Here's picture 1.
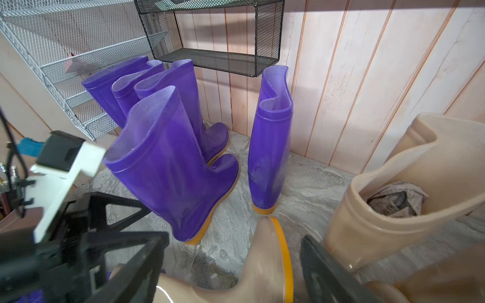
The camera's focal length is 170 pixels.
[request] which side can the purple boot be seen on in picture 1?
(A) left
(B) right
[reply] A
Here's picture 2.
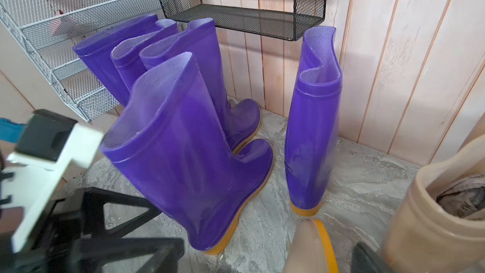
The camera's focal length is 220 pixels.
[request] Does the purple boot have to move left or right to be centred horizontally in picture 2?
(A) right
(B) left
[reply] A
